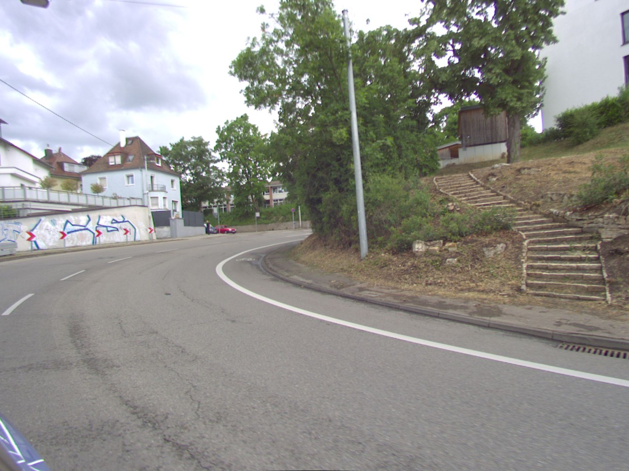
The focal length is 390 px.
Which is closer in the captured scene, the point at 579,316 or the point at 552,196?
the point at 579,316

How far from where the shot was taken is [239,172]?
62070mm

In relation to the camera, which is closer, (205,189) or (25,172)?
(25,172)

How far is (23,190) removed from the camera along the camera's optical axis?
91.4ft

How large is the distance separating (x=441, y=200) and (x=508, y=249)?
17.4 ft

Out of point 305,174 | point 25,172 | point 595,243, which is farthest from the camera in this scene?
point 25,172

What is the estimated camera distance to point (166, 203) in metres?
50.0

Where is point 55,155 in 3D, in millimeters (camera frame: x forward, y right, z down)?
(57071, -37725, -11349)

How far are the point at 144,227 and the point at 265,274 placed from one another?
28628mm

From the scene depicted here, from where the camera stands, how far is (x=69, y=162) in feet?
192

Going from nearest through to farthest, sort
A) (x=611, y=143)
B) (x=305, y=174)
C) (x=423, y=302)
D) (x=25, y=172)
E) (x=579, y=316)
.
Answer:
(x=579, y=316)
(x=423, y=302)
(x=305, y=174)
(x=611, y=143)
(x=25, y=172)

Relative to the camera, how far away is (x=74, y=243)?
3078 centimetres

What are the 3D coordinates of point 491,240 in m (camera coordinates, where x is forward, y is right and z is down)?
(11.08, 4.99, 0.13)

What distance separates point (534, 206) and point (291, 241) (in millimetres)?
25136

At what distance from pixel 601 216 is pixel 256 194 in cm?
5682

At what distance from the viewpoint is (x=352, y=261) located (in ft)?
45.3

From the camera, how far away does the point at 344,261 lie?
14.3 m

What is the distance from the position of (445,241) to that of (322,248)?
7.32 m

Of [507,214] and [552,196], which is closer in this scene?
[507,214]

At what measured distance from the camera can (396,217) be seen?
13346 millimetres

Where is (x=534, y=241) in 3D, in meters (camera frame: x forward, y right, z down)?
(10.67, 5.98, 0.17)

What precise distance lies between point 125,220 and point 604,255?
124ft

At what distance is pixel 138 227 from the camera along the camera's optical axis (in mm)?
38954
